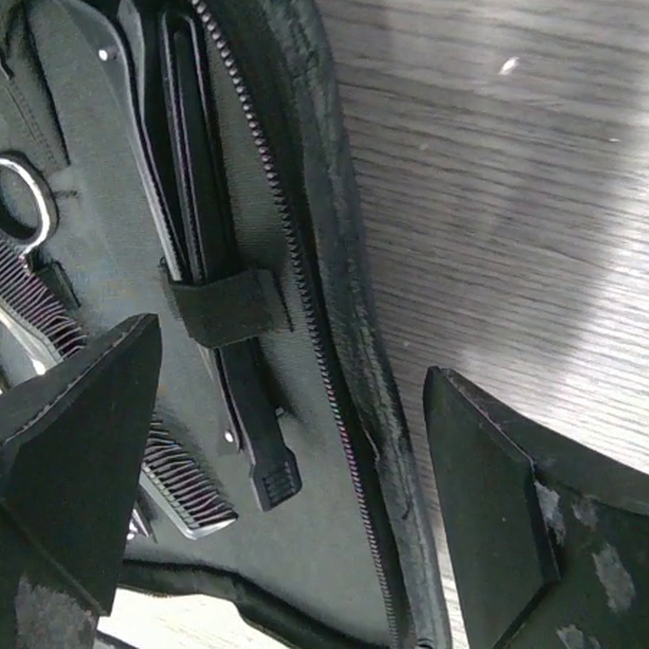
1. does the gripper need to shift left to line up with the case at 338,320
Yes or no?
No
